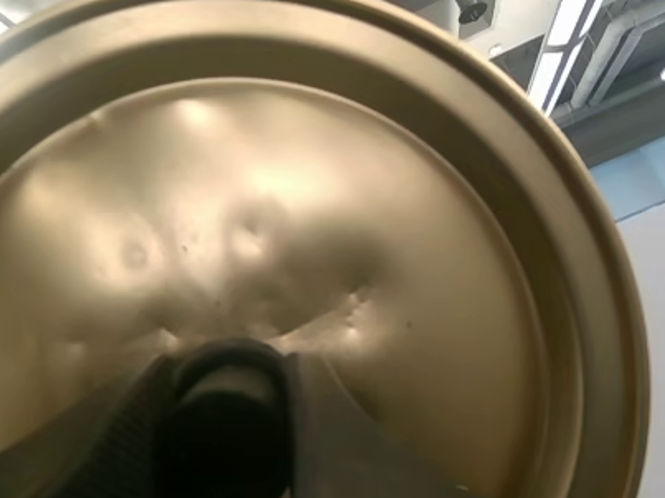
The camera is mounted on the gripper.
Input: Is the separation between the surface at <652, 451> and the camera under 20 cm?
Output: Nope
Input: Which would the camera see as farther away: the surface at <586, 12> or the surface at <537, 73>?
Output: The surface at <537, 73> is more distant.
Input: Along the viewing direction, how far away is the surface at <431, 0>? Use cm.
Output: The camera is 242 cm from the surface at <431, 0>.
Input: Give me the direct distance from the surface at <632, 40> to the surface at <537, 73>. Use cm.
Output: My estimate is 145 cm.
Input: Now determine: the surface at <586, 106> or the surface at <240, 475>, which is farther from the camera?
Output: The surface at <586, 106> is further away.
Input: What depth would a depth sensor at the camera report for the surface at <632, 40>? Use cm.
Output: The camera is 449 cm from the surface at <632, 40>.
